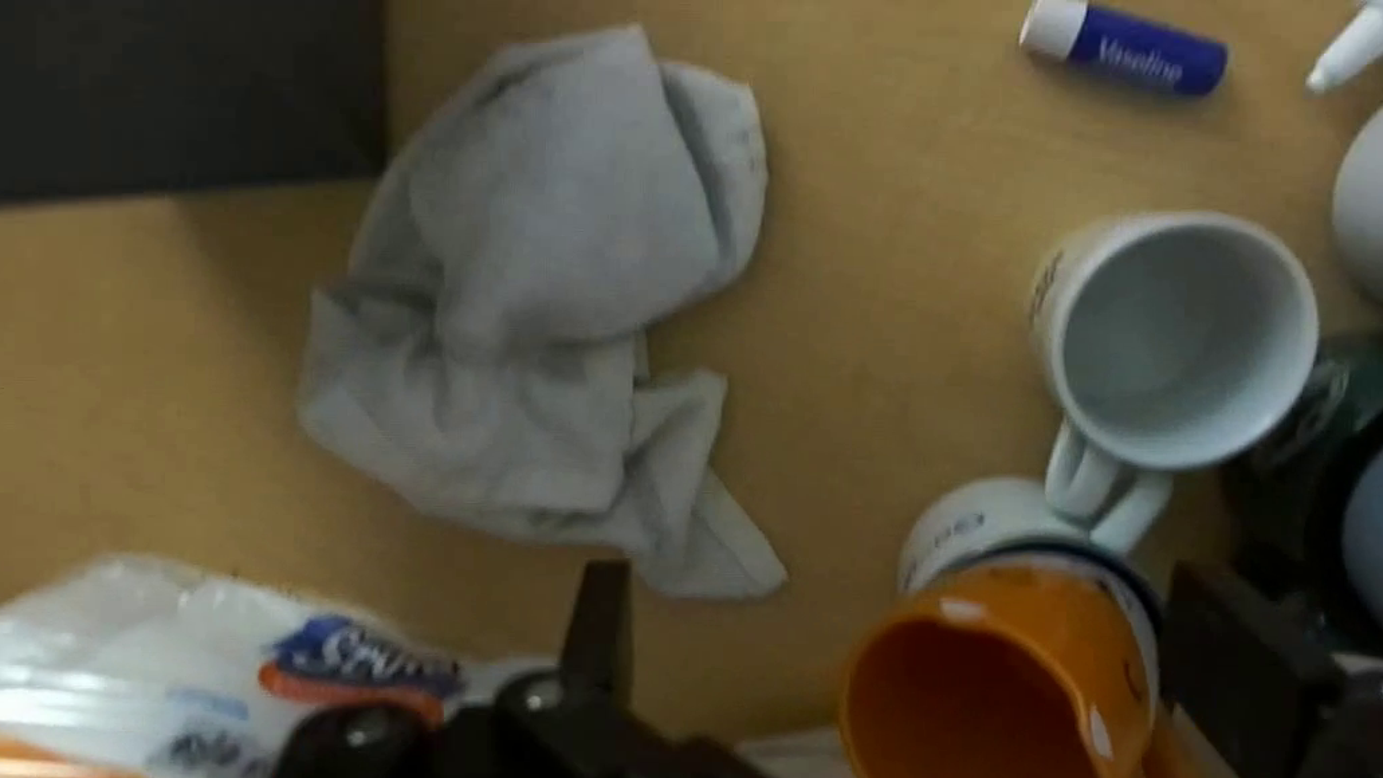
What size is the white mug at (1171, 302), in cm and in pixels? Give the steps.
Actual size ~ 8.0 cm
Edge pixels: (1163, 214), (1187, 468)
Size in pixels = sqrt((1187 - 1163)**2 + (468 - 214)**2) = 255 px
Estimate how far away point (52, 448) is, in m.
0.468
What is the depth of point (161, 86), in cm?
27.1
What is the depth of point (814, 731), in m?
0.433
